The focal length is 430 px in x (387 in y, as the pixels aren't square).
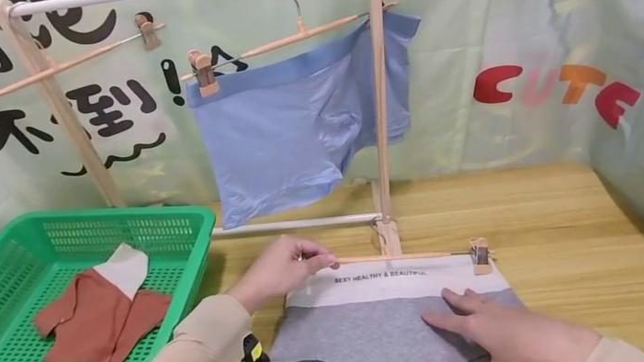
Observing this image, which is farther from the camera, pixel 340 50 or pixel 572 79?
pixel 572 79

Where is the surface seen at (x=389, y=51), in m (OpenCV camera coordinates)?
(0.096, -0.204, 0.598)

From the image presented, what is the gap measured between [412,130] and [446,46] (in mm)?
168

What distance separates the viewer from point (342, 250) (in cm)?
69.5

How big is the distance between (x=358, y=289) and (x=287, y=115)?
285mm

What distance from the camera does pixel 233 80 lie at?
468mm

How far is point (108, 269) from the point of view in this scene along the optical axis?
68.5 cm

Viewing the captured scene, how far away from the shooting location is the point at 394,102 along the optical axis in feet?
2.111

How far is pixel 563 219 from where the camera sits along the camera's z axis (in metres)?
0.690

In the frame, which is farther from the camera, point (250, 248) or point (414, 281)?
point (250, 248)

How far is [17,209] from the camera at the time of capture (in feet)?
2.397

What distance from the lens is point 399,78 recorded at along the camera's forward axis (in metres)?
0.628

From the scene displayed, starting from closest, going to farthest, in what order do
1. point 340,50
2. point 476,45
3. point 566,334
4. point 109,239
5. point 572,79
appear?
point 566,334, point 340,50, point 476,45, point 572,79, point 109,239

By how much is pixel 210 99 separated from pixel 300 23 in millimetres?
144

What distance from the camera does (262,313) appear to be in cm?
61.3

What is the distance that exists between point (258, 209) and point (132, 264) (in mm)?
266

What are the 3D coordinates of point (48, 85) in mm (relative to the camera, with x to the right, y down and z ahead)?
(-358, -138, 538)

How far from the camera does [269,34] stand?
0.575 metres

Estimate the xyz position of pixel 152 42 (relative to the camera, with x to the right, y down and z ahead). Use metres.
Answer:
(-0.239, -0.216, 0.576)

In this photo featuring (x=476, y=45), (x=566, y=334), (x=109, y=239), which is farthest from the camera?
(x=109, y=239)

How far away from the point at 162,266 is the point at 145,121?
0.862 feet

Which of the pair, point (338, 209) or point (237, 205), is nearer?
point (237, 205)

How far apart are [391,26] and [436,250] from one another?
0.363 metres
